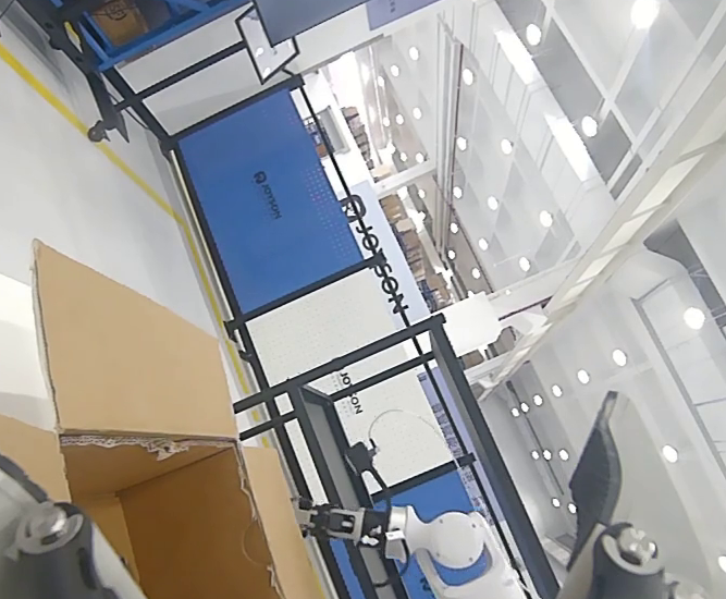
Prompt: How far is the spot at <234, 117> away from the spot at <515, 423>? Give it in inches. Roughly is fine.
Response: 172 inches

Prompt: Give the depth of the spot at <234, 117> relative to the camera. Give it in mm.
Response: 3970 millimeters

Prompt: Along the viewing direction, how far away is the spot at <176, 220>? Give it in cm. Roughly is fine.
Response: 351 centimeters

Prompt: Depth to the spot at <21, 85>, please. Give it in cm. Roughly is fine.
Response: 220 centimeters

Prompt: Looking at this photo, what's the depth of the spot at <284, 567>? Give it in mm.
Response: 545 millimeters

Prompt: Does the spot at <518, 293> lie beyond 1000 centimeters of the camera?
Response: No

